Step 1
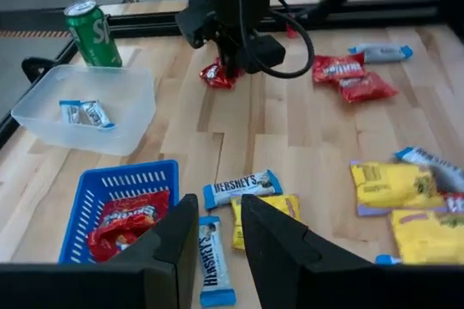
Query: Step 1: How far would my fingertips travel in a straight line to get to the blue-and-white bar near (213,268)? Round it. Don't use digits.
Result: Seven inches
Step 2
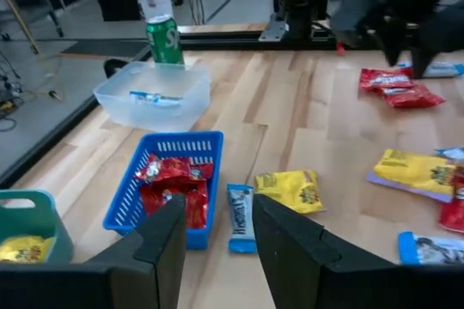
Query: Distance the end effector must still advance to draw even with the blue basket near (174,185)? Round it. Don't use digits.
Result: Eight inches
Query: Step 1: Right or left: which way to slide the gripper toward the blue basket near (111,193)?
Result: Left
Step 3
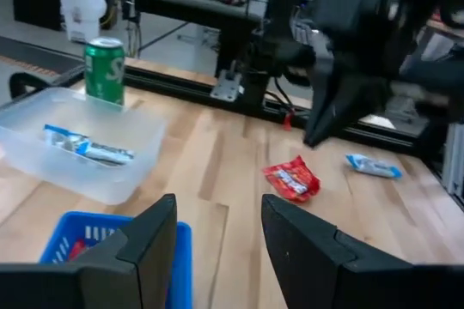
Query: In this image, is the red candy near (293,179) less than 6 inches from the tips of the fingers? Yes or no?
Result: No
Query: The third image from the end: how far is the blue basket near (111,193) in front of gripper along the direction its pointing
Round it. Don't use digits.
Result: Eight inches
